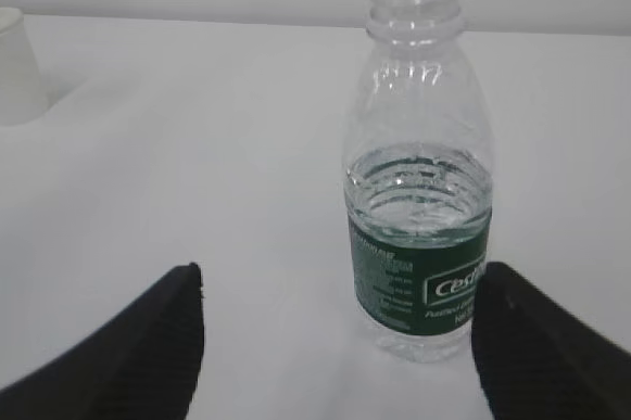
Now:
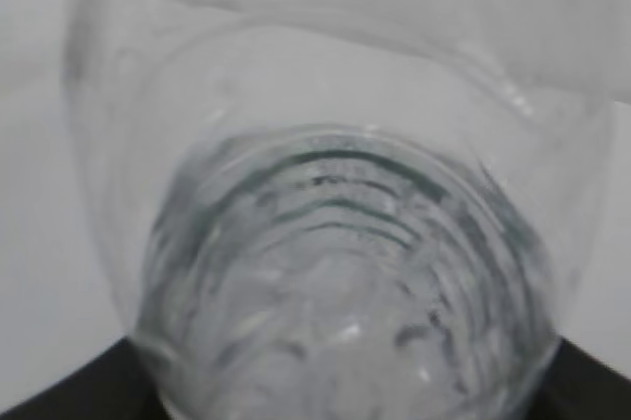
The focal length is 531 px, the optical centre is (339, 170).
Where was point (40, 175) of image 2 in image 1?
[155, 156]
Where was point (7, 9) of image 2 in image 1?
[87, 49]
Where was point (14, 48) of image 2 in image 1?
[104, 76]
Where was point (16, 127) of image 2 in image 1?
[127, 129]
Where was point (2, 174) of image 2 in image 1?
[128, 160]
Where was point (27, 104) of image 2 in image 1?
[129, 113]
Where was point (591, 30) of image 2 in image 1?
out of view
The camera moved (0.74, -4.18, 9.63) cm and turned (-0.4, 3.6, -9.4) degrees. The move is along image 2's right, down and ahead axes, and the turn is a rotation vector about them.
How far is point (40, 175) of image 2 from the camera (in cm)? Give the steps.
Match in image 1: (155, 156)
Lens distortion: small
With the camera's turn undone = (155, 156) rotated by (0.4, -3.6, 9.4) degrees = (122, 119)
Shift in x = 122 − 40 = 82 px
Pixels from centre = 122 − 339 = -217 px
Depth = (focal length × move right − pixels from centre × move ahead) / shift = (531 × 0.74 − (-217) × 9.63) / 82 = (392.94 − (-2089.71)) / 82 = 2482.65 / 82 = 30.3 cm
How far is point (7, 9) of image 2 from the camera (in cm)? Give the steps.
Match in image 1: (87, 49)
Lens distortion: small
With the camera's turn undone = (87, 49) rotated by (0.4, -3.6, 9.4) degrees = (69, -2)
Shift in x = 69 − 7 = 62 px
Pixels from centre = 69 − 339 = -270 px
Depth = (focal length × move right − pixels from centre × move ahead) / shift = (531 × 0.74 − (-270) × 9.63) / 62 = (392.94 − (-2600.1)) / 62 = 2993.04 / 62 = 48.3 cm
